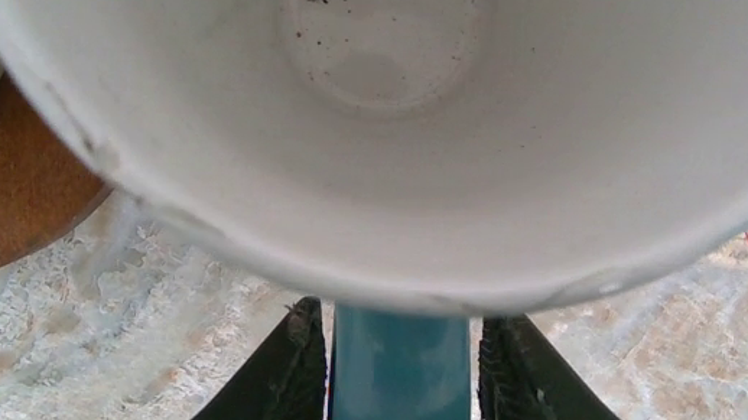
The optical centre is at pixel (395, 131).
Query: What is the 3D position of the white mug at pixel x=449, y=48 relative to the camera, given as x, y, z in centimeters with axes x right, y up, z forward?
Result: 1.4, 2.1, 14.3
